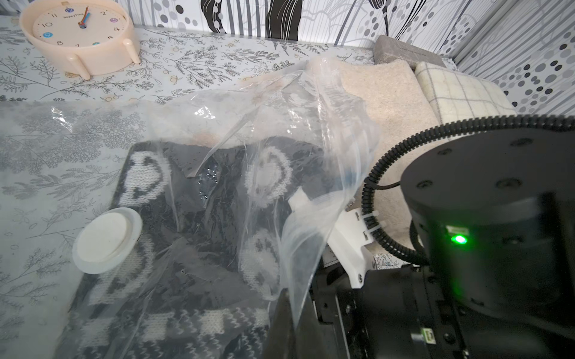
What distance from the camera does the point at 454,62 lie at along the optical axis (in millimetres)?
583

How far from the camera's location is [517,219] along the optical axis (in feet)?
0.218

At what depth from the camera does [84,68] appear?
0.917 ft

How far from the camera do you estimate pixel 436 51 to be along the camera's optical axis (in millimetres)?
562

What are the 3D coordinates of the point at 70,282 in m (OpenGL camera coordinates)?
(-0.214, -0.093, -0.196)

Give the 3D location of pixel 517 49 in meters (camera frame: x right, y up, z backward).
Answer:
(0.527, 0.287, -0.470)

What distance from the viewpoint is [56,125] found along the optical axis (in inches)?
10.05

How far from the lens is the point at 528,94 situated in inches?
18.21

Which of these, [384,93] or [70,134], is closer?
[70,134]

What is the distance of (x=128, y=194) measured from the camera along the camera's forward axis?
0.747 ft

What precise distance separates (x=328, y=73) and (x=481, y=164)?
0.971 ft

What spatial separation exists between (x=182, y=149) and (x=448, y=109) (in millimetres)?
436

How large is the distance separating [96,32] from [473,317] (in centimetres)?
49.7

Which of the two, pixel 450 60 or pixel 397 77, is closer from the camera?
pixel 397 77

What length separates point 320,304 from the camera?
0.132 m

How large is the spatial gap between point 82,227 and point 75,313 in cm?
7.9

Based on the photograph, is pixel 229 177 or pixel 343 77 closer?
pixel 229 177
